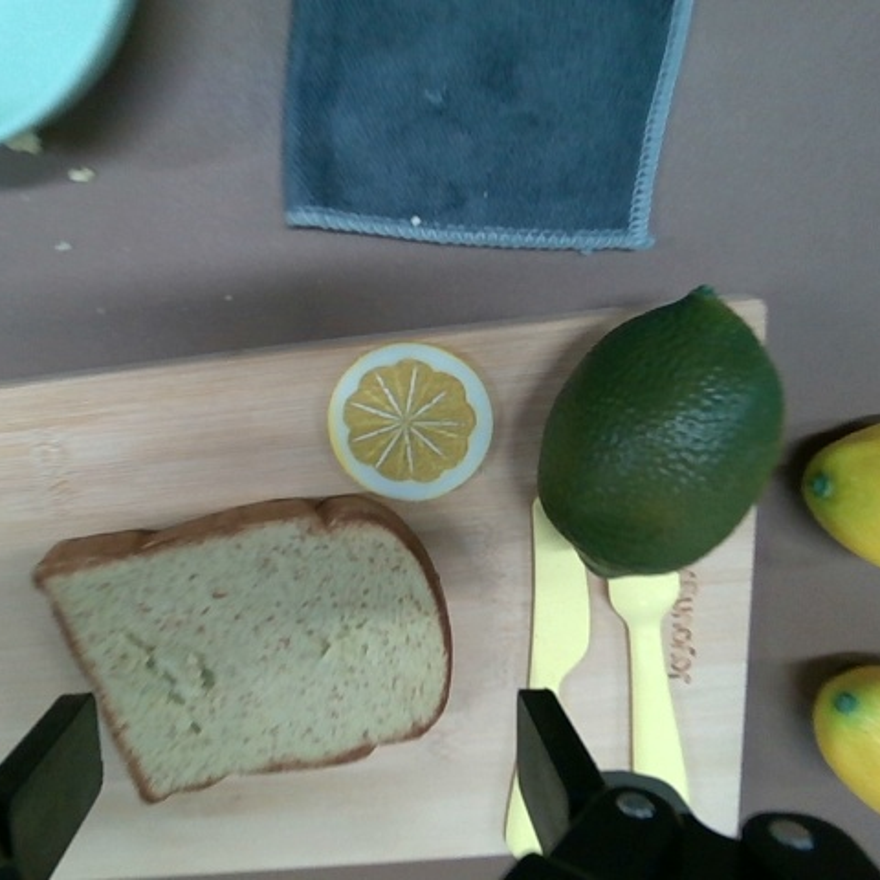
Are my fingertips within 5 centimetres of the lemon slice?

No.

